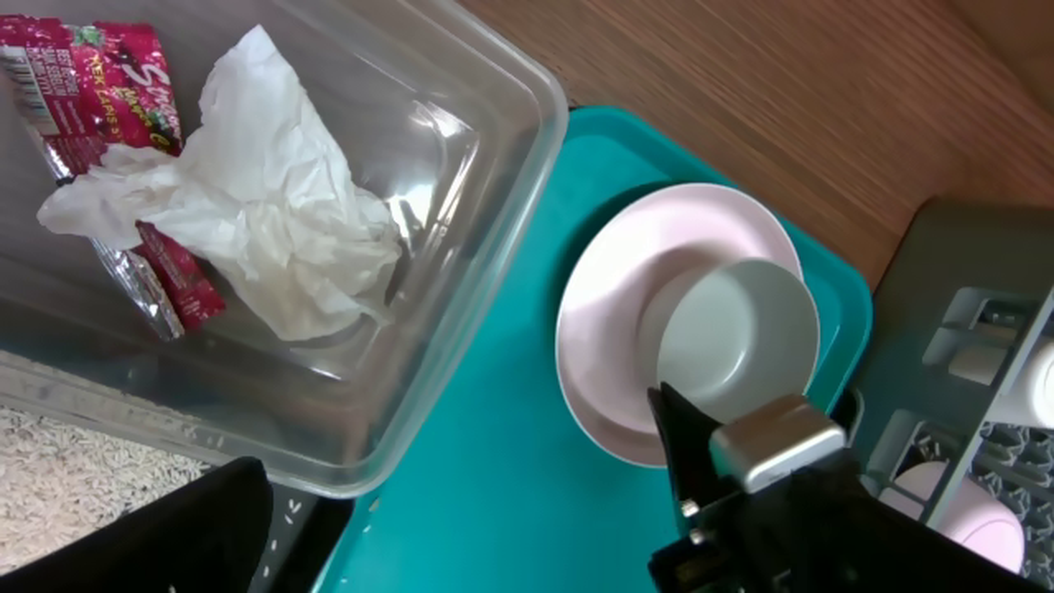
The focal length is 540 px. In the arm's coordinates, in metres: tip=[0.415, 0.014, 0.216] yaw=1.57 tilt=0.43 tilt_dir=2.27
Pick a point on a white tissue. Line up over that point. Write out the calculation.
White tissue: pixel (257, 200)
Where the gripper would land: (396, 289)
Error right in the image ≈ -0.064 m
Error up in the image ≈ 0.049 m
Image right, in the arm's axes = (cos(yaw), sin(yaw)) = (cos(1.57), sin(1.57)) = (0.001, 1.000)
Image up, in the arm's axes = (-sin(yaw), cos(yaw)) = (-1.000, 0.001)
Move = error right × image right + error up × image up = -0.064 × (0.001, 1.000) + 0.049 × (-1.000, 0.001) = (-0.049, -0.064) m
Goal = tip + move = (0.415, 0.014) + (-0.049, -0.064) = (0.366, -0.050) m
Distance to move = √((-0.049)² + (-0.064)²) = 0.081 m
Lined up before the move (within 0.02 m)? 0.081 ≥ 0.02, so no
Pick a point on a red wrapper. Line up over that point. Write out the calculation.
Red wrapper: pixel (86, 73)
Where the gripper would land: (396, 289)
Error right in the image ≈ -0.126 m
Error up in the image ≈ 0.101 m
Image right, in the arm's axes = (cos(yaw), sin(yaw)) = (cos(1.57), sin(1.57)) = (0.001, 1.000)
Image up, in the arm's axes = (-sin(yaw), cos(yaw)) = (-1.000, 0.001)
Move = error right × image right + error up × image up = -0.126 × (0.001, 1.000) + 0.101 × (-1.000, 0.001) = (-0.101, -0.126) m
Goal = tip + move = (0.415, 0.014) + (-0.101, -0.126) = (0.314, -0.112) m
Distance to move = √((-0.101)² + (-0.126)²) = 0.161 m
Lined up before the move (within 0.02 m)? 0.161 ≥ 0.02, so no
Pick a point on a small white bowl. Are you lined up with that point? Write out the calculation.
Small white bowl: pixel (730, 322)
Where the gripper would land: (396, 289)
Error right in the image ≈ 0.223 m
Error up in the image ≈ -0.031 m
Image right, in the arm's axes = (cos(yaw), sin(yaw)) = (cos(1.57), sin(1.57)) = (0.001, 1.000)
Image up, in the arm's axes = (-sin(yaw), cos(yaw)) = (-1.000, 0.001)
Move = error right × image right + error up × image up = 0.223 × (0.001, 1.000) + (-0.031) × (-1.000, 0.001) = (0.031, 0.223) m
Goal = tip + move = (0.415, 0.014) + (0.031, 0.223) = (0.446, 0.237) m
Distance to move = √(0.031² + 0.223²) = 0.225 m
Lined up (within 0.02 m)? 0.225 ≥ 0.02, so no
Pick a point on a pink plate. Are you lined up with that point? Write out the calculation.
Pink plate: pixel (697, 224)
Where the gripper would land: (396, 289)
Error right in the image ≈ 0.187 m
Error up in the image ≈ 0.036 m
Image right, in the arm's axes = (cos(yaw), sin(yaw)) = (cos(1.57), sin(1.57)) = (0.001, 1.000)
Image up, in the arm's axes = (-sin(yaw), cos(yaw)) = (-1.000, 0.001)
Move = error right × image right + error up × image up = 0.187 × (0.001, 1.000) + 0.036 × (-1.000, 0.001) = (-0.036, 0.187) m
Goal = tip + move = (0.415, 0.014) + (-0.036, 0.187) = (0.379, 0.201) m
Distance to move = √((-0.036)² + 0.187²) = 0.190 m
Lined up (within 0.02 m)? 0.190 ≥ 0.02, so no
